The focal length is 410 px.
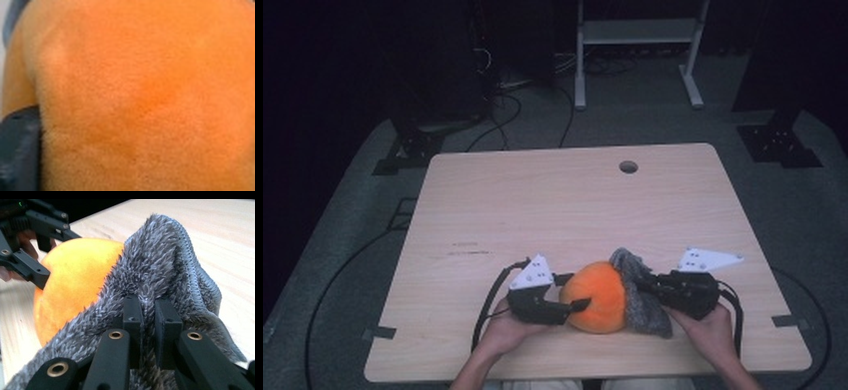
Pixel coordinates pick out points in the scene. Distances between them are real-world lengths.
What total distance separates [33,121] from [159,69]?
29mm

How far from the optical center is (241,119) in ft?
0.285

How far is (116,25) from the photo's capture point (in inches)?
3.53

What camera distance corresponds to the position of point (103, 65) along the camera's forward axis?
3.38 inches

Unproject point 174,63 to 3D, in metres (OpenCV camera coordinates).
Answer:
(0.010, -0.007, 0.086)

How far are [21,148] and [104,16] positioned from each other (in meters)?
0.035

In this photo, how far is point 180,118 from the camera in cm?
8.3

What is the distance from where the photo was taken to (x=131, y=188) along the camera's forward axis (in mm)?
80

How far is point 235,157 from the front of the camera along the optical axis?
84 mm

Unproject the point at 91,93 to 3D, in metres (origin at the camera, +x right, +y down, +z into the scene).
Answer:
(-0.007, 0.000, 0.084)

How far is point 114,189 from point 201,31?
0.039m

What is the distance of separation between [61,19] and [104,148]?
1.23 inches

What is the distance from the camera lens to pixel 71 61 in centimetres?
8.7

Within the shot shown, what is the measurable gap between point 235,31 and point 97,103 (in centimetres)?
3.6

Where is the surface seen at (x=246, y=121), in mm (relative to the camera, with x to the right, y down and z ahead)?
(25, 6, 88)

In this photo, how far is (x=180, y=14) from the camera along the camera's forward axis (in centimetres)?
9.2

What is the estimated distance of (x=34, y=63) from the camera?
3.60 inches
